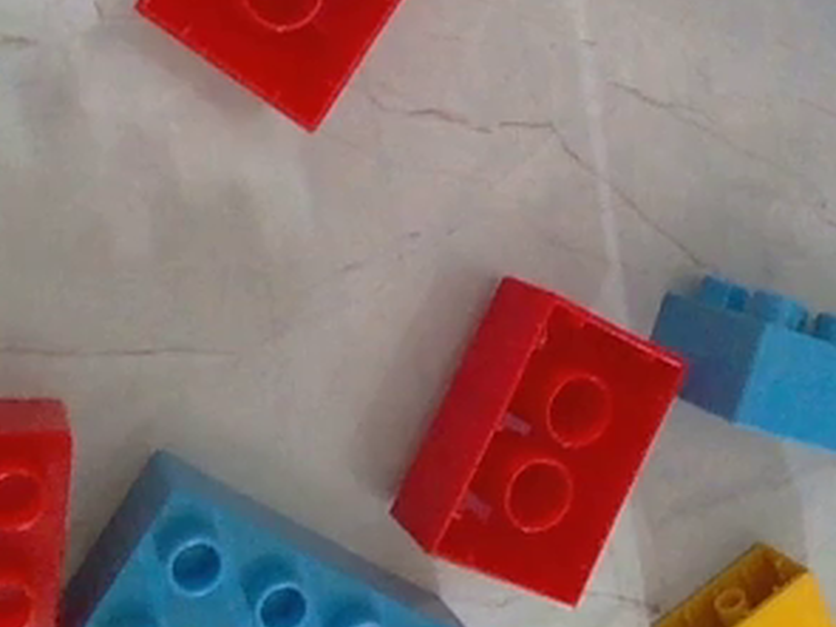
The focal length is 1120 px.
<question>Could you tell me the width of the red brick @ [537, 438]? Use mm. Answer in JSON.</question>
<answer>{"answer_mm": 36}</answer>
